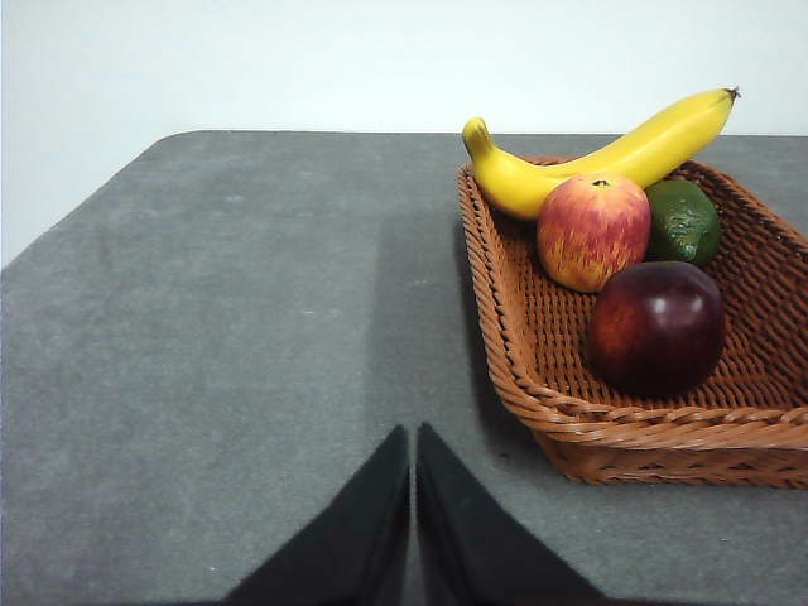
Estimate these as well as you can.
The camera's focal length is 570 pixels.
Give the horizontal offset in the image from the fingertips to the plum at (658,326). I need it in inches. Roughly 4.4 in to the right.
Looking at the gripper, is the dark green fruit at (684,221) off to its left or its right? For the dark green fruit at (684,221), it's right.
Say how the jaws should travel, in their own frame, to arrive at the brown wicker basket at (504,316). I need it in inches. Move 1.6 in to the right, 1.0 in down and 5.3 in forward.
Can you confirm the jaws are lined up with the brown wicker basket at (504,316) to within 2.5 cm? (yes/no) no
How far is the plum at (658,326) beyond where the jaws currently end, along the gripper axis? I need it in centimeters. 14.2 cm.
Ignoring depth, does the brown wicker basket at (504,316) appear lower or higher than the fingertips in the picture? The brown wicker basket at (504,316) is higher in the picture.
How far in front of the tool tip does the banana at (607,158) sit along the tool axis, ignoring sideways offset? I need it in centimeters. Roughly 30.8 cm ahead of the tips.
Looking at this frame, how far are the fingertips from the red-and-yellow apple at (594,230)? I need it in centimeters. Estimated at 25.2 cm.
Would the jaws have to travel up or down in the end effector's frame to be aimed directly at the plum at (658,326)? In the gripper's frame, the vertical direction toward the plum at (658,326) is down.
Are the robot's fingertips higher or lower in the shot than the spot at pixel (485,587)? The robot's fingertips are higher in the shot.
